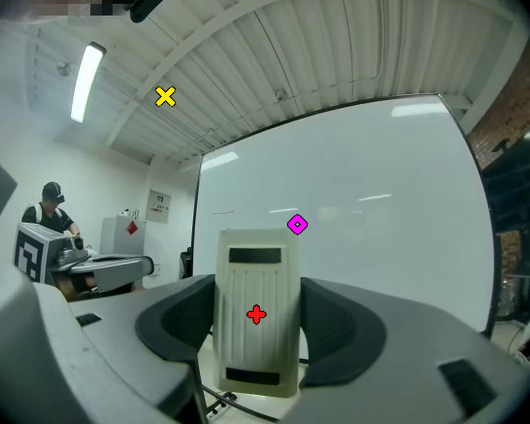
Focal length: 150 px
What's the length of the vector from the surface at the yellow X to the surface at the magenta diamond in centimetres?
196 cm.
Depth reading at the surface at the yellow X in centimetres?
119 cm.
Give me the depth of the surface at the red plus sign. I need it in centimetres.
6 cm.
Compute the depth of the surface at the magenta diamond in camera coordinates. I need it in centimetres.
41 cm.
